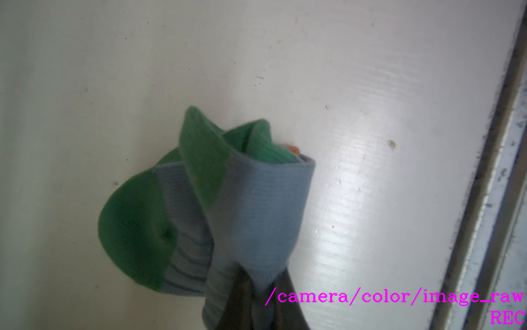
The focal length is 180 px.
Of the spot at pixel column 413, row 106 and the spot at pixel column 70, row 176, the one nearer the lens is the spot at pixel column 413, row 106.
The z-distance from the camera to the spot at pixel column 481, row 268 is 0.11 meters.
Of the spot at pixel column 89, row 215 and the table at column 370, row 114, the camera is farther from the spot at pixel column 89, row 215.
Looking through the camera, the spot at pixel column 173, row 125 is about 0.12 meters away.
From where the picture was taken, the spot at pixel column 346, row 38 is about 0.11 meters away.
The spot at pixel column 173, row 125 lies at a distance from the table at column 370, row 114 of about 0.13 meters.
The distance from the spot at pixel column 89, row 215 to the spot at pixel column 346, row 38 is 0.21 meters.
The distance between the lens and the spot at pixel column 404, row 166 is 0.11 meters.
